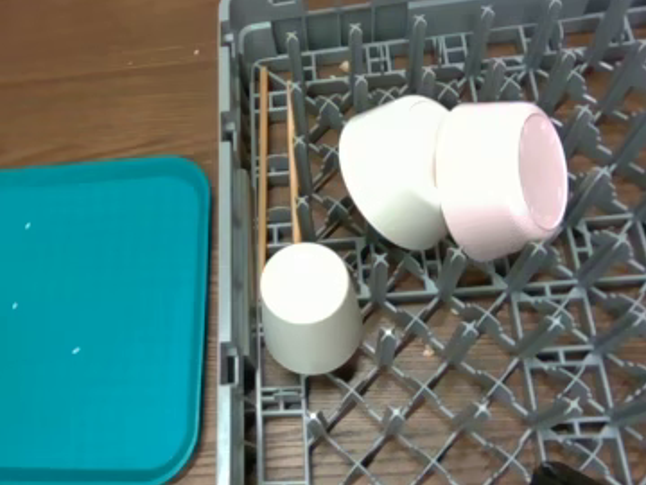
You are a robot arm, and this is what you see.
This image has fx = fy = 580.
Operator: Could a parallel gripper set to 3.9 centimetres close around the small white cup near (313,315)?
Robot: nope
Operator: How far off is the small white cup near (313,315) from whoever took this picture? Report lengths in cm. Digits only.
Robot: 36.1
